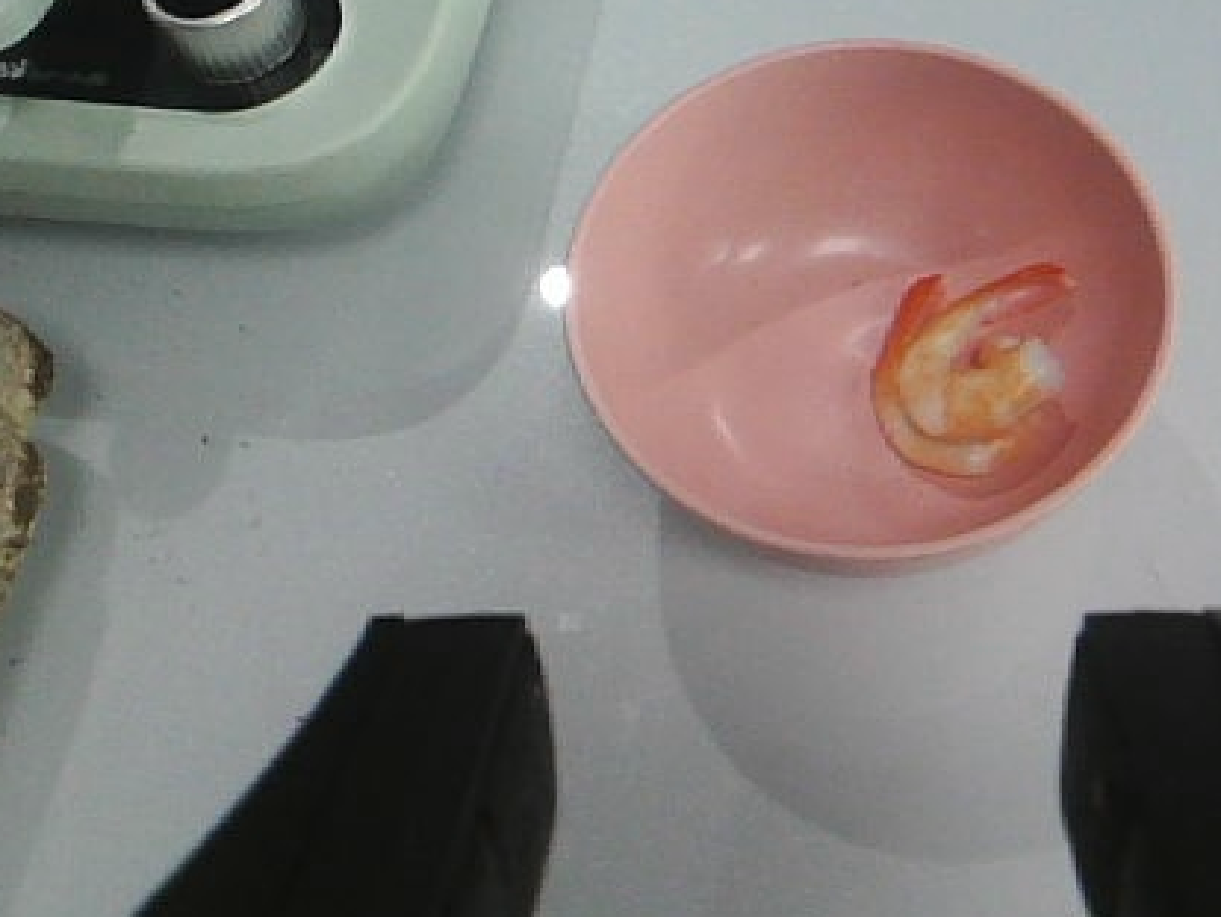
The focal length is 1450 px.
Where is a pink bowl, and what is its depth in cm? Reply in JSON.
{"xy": [753, 243], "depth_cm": 37.2}
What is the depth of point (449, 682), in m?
0.11
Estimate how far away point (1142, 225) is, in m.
0.33
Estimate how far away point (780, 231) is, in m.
0.37
